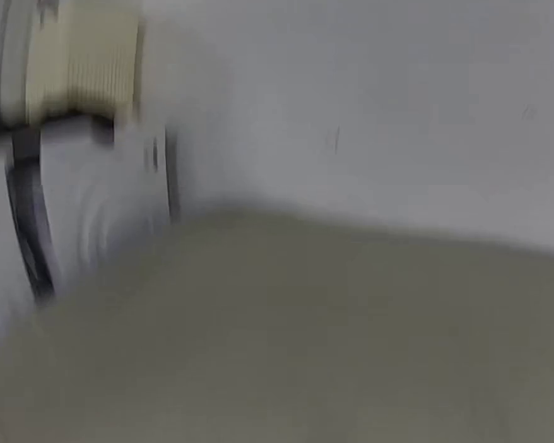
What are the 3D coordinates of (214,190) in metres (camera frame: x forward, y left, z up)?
(1.439, 0.251, 0.128)

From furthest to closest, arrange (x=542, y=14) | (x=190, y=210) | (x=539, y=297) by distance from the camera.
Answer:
(x=190, y=210) > (x=542, y=14) > (x=539, y=297)

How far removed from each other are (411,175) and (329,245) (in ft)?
1.52

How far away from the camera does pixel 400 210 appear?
1193 millimetres

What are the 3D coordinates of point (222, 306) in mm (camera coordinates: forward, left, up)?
(633, 101, -146)

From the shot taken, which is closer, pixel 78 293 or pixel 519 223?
pixel 78 293

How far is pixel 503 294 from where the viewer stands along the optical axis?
24.60 inches

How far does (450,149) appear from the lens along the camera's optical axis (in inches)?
42.59

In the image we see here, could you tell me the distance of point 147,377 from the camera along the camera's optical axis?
467mm

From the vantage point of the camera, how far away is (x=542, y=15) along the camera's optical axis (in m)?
0.85

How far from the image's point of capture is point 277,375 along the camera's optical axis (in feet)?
1.49

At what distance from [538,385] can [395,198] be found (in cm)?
88.1

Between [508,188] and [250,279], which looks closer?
[250,279]

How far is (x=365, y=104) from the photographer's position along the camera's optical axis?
3.781 feet

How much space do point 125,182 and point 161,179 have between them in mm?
189

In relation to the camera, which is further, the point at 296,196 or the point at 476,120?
the point at 296,196

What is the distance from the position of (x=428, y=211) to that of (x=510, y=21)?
2.387 feet

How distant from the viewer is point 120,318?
2.023 feet

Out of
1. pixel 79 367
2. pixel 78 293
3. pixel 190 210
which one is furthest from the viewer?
pixel 190 210

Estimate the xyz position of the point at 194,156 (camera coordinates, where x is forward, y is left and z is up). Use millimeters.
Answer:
(1432, 336, 264)

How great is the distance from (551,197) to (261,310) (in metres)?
1.05

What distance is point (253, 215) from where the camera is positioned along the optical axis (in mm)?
1143

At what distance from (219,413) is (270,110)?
107.9cm
